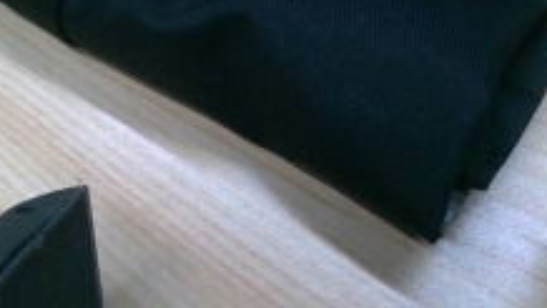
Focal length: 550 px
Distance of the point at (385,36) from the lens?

approximately 9.9 centimeters

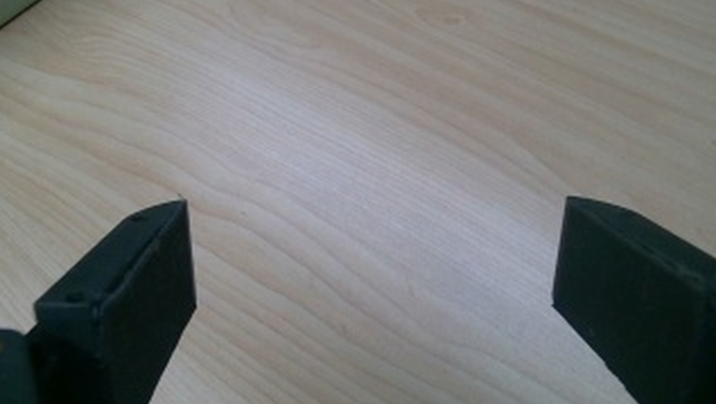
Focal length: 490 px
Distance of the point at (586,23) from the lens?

approximately 30.8 centimeters

